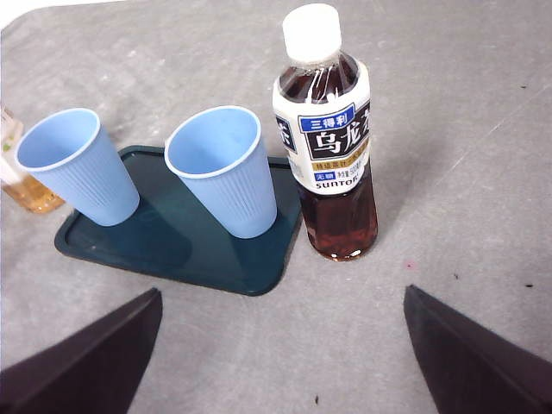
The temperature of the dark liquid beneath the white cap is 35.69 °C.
Distance of pixel (x=84, y=316) from the lens? Give it in centimeters. Reply in plain English. Answer: Pixel (x=84, y=316) sits 37.6 cm from the camera.
For pixel (x=478, y=299) and the dark tea bottle at (x=327, y=139), how much farther from the camera is the first? Give it in centimeters. Reply in plain English. Answer: Pixel (x=478, y=299) is more remote from the camera than the dark tea bottle at (x=327, y=139) by 7.3 cm.
Given pixel (x=338, y=353) and pixel (x=383, y=153), return the one closer to the camera. Reply in plain English. Answer: Checking pixel (x=338, y=353) against pixel (x=383, y=153), the one with less depth is pixel (x=338, y=353).
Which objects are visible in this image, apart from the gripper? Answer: Two light blue cups, a dark tray, a bottle of dark liquid, and a partly visible container of amber liquid
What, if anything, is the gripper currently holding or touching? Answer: Nothing
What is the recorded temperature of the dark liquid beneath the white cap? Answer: 35.69 °C
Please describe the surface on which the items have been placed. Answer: The items rest on a plain greyish surface with small specks and marks.
